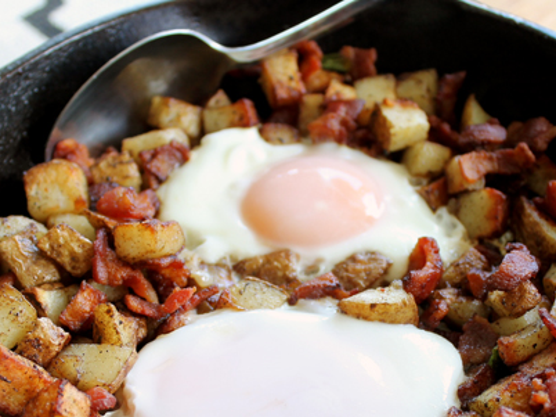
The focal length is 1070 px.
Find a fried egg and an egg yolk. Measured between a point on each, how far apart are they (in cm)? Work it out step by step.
Fried egg: at (291, 398), depth ~ 30.1 cm
Egg yolk: at (311, 202), depth ~ 34.8 cm
Gap in the image plane ~ 6.1 cm
Depth gap = 34.8 - 30.1 = 4.7 cm
Total distance = sqrt(gap in the image plane**2 + depth gap**2) = sqrt(6.1**2 + 4.7**2) = 7.7 cm
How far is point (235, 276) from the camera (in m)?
0.34
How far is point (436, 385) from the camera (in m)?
0.31
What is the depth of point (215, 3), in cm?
36.8
